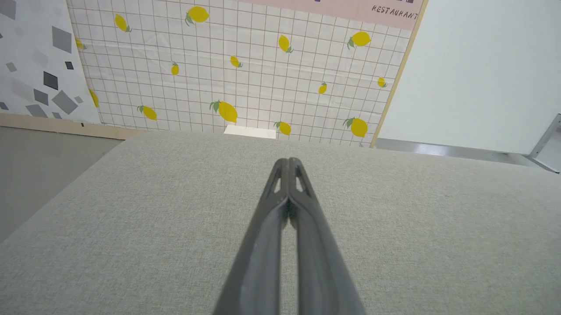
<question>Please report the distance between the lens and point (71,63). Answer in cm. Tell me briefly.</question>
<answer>Point (71,63) has a depth from the camera of 82.8 cm.</answer>
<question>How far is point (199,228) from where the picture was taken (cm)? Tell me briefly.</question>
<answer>Judging by eye, point (199,228) is 24.9 cm from the camera.</answer>
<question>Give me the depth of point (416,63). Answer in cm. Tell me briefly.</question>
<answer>In camera coordinates, point (416,63) has a depth of 101.6 cm.</answer>
